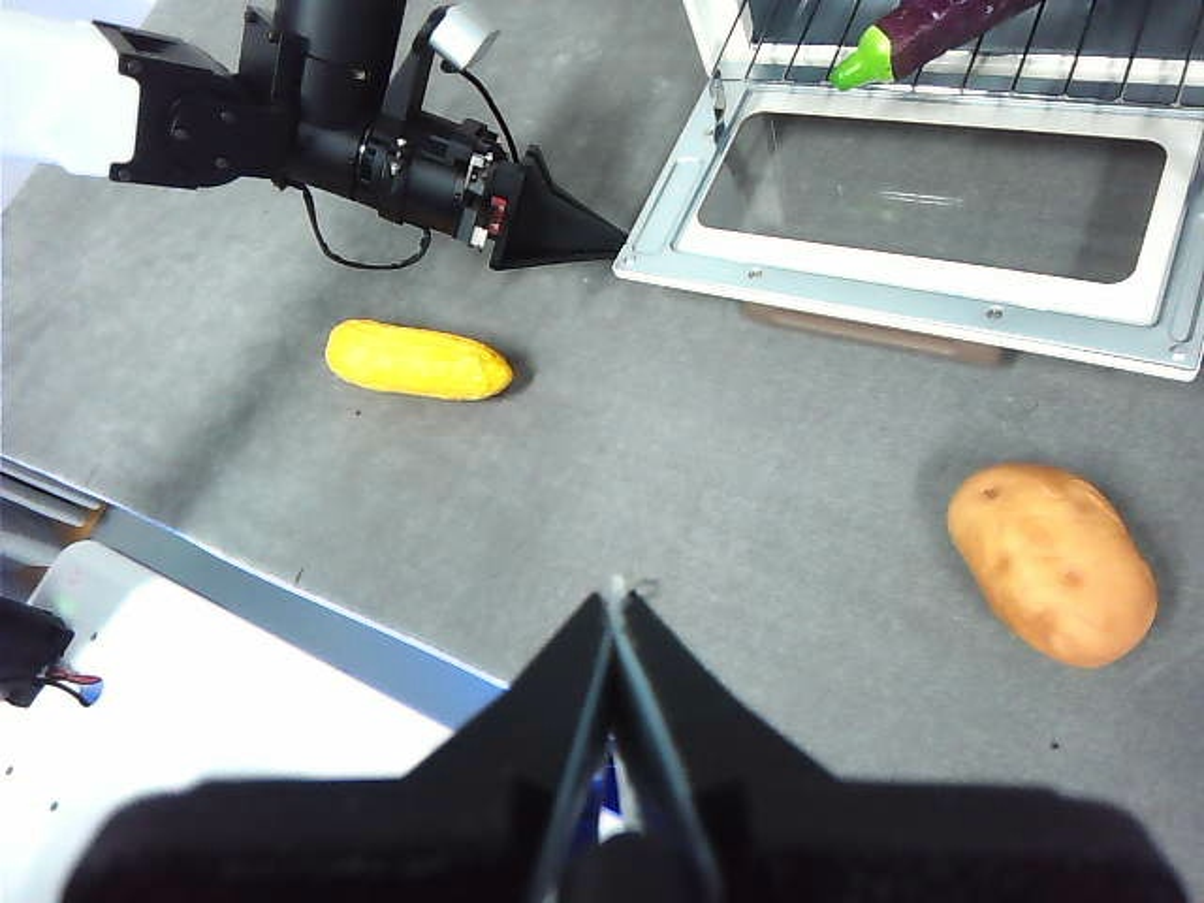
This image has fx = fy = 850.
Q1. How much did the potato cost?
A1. Can't tell from the photo.

Q2. To pick up the brown potato at pixel (1048, 561), how wide is it across? Measure in centimeters. Answer in JSON.
A2. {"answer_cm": 6.1}

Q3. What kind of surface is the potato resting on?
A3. It is resting on a flat, grey surface.

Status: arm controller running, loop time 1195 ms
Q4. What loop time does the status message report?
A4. 1195 ms

Q5. Give me the direct distance from the brown potato at pixel (1048, 561) to the eggplant at pixel (932, 34). Measure in centimeters. Answer in JSON.
A5. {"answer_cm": 25.7}

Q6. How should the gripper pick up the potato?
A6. Open the jaws wide, close them gently around its narrower sides, and lift slowly so it doesn't roll away.

Q7. How long is the brown potato at pixel (1048, 561) from one end to the other? Measure in centimeters. Answer in JSON.
A7. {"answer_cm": 8.9}

